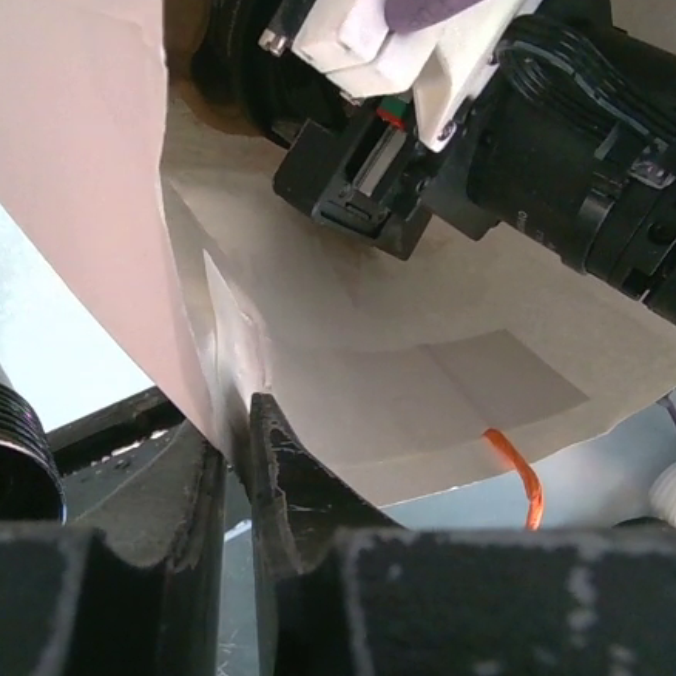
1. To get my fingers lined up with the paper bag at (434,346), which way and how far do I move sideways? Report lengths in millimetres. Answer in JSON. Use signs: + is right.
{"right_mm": 70}
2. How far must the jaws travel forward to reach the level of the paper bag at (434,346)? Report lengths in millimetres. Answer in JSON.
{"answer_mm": 64}
